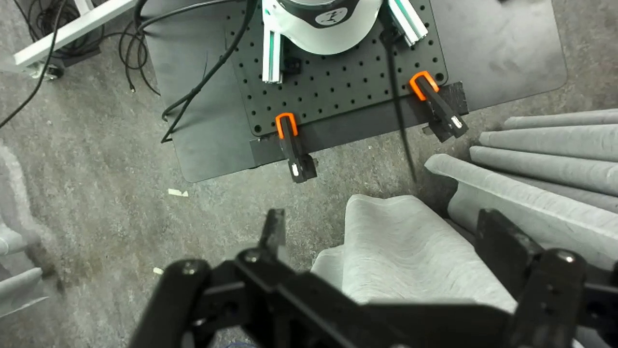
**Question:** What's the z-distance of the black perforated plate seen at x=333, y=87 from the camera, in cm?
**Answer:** About 54.3 centimeters

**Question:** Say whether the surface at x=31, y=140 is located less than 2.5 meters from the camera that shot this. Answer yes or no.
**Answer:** Yes

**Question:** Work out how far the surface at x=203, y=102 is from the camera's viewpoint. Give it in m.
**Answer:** About 0.588 meters

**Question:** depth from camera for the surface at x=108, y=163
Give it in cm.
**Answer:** About 183.6 centimeters

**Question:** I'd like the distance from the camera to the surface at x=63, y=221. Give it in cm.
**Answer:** About 192.2 centimeters

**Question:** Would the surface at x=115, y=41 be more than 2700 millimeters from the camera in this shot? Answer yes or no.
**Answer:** No

